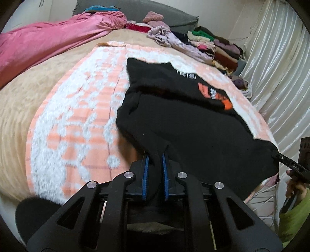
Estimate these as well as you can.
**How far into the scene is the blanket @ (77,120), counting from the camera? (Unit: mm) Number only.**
164

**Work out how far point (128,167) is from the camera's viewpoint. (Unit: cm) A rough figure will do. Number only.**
15

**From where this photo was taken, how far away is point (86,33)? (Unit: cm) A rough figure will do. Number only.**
45

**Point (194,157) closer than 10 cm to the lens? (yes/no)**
no

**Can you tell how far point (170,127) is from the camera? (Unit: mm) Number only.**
213

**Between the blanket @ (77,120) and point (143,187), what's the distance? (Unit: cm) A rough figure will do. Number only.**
16

